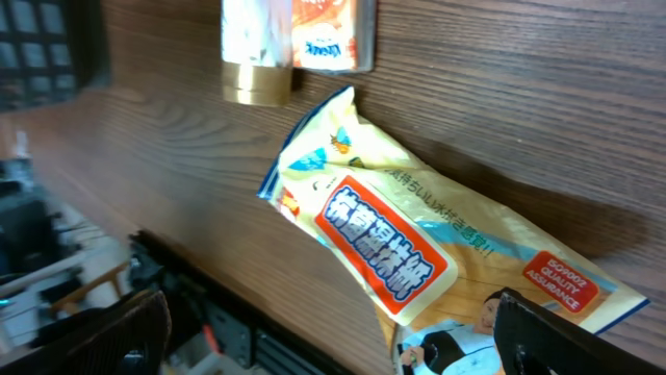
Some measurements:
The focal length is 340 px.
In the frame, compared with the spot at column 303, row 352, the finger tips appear higher.
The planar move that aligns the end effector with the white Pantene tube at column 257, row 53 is 1.8 inches left and 2.3 inches up.
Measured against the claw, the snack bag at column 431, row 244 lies right.
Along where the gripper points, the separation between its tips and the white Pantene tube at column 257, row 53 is 5.9 inches.
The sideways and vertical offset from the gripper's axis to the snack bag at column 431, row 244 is 2.2 inches right and 1.4 inches down.
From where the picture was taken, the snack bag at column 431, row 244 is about 7.4 inches away.
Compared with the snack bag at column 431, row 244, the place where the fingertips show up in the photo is lower.
